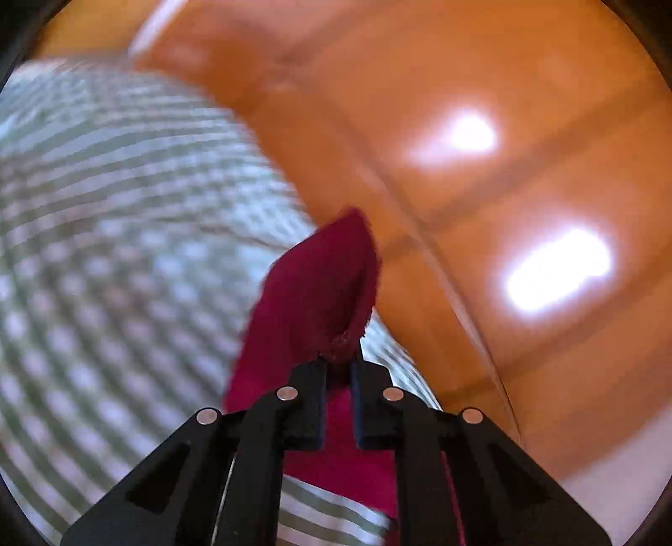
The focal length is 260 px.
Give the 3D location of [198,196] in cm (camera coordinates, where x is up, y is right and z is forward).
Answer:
(9.3, -14.9, 24.2)

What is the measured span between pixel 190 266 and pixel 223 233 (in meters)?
0.061

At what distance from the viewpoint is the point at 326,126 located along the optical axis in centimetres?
38.6

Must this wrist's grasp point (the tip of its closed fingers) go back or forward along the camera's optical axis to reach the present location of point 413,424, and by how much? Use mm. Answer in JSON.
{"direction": "back", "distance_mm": 69}

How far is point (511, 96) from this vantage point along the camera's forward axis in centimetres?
26.5

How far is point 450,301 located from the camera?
0.463 m

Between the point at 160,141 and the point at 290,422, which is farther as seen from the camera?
the point at 160,141

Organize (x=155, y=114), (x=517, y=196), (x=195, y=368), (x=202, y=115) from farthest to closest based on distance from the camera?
(x=517, y=196)
(x=202, y=115)
(x=155, y=114)
(x=195, y=368)

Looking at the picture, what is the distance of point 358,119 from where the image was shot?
36.8 centimetres

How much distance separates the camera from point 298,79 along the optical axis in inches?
13.96

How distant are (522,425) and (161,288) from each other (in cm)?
90.3

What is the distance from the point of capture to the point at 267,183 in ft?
1.158

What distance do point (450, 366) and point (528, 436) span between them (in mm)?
483

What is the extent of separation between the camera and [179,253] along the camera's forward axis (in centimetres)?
20.0

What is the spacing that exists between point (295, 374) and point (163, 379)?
0.399 feet

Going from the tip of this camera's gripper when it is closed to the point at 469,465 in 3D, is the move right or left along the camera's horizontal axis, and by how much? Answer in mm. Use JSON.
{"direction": "right", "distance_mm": 36}

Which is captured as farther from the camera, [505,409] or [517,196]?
[505,409]

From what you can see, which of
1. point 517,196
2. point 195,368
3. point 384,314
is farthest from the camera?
point 384,314

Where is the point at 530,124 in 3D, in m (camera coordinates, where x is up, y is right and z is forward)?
(0.263, 0.325, 0.275)

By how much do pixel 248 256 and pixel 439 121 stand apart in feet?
1.163

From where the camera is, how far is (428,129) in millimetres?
344

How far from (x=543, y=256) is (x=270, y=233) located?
1.550 ft

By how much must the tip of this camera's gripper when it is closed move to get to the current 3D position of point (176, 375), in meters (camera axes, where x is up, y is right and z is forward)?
(-0.033, -0.114, 0.020)

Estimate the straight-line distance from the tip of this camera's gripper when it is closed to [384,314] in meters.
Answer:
0.395

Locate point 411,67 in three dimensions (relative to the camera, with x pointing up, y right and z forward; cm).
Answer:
(35.0, 12.4, 29.9)

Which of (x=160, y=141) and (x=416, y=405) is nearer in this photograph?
(x=416, y=405)

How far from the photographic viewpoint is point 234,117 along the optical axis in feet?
1.175
